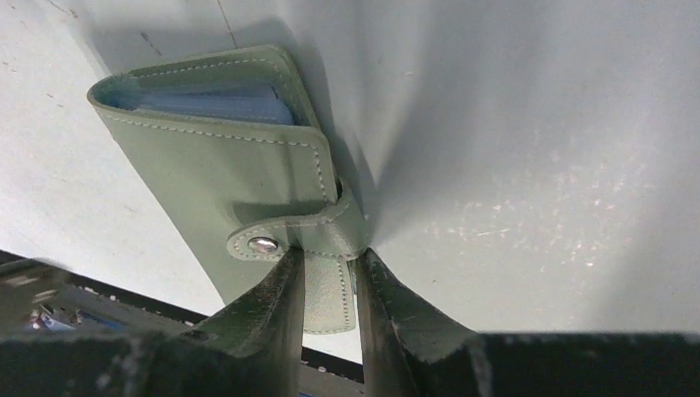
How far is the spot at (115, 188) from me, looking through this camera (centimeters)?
About 19.1 cm.
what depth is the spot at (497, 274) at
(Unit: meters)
About 0.137 m.
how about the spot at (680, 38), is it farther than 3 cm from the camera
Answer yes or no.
Yes.
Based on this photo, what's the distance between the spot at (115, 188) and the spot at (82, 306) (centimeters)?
About 24.5 cm.
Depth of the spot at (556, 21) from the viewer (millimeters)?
About 80 mm.
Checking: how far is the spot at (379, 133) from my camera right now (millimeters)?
About 114 mm.
